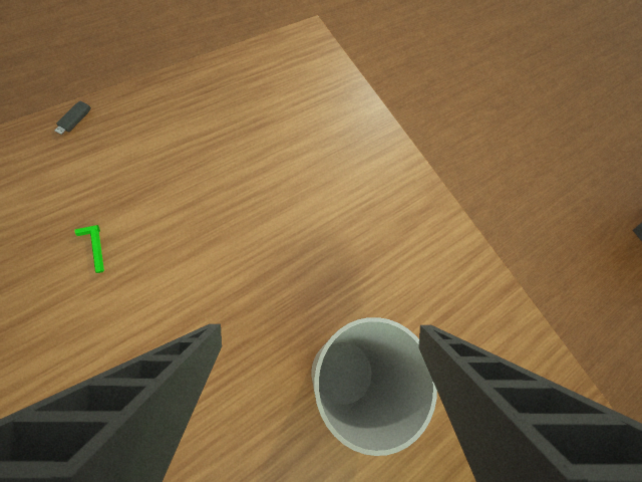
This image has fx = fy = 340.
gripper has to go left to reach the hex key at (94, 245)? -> Yes.
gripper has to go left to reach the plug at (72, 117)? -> Yes.
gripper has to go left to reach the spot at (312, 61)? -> Yes.
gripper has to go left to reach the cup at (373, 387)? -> No.
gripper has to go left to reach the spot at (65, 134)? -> Yes.
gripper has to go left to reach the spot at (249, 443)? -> Yes.
